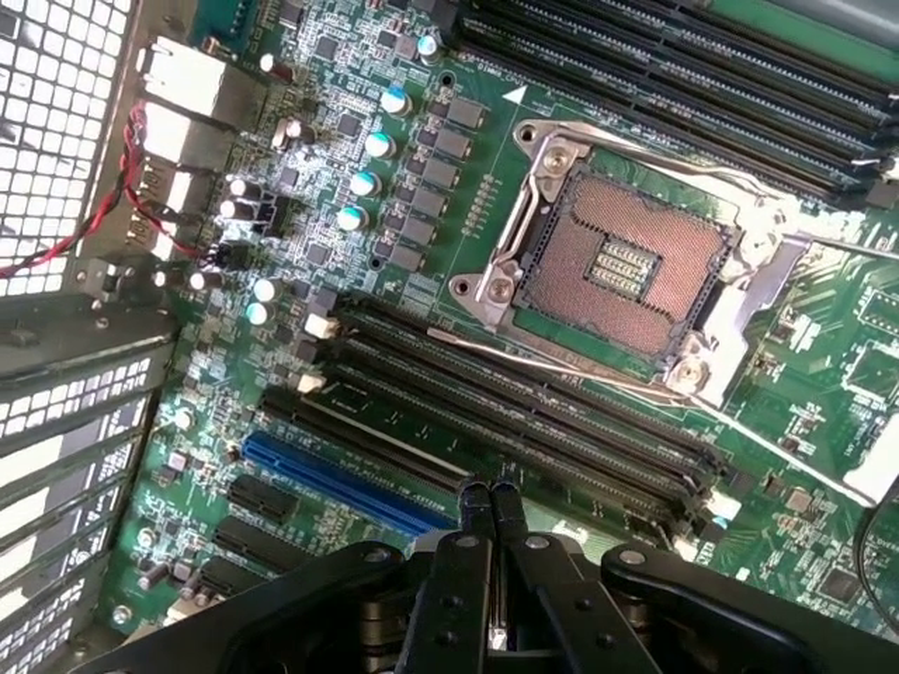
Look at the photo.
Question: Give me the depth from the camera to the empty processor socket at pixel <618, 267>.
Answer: 18.6cm.

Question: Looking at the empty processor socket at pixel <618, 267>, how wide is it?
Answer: 5.8cm.

